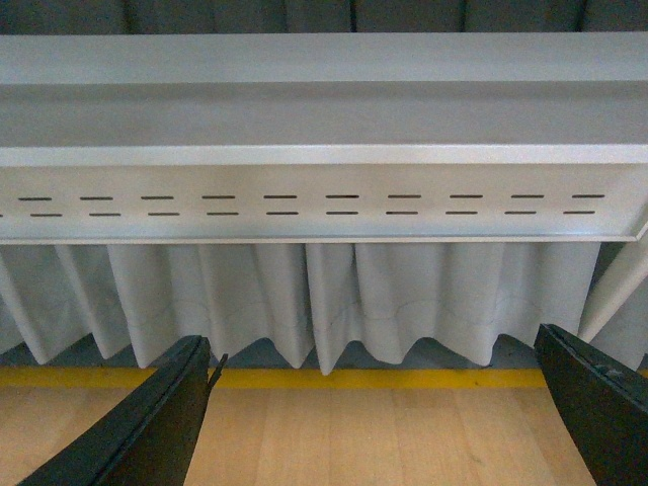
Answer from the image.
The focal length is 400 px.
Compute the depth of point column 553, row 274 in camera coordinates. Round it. 69 centimeters
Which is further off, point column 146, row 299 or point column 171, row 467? point column 146, row 299
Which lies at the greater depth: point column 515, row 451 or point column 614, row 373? point column 515, row 451
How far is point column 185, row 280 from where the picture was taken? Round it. 75 centimeters
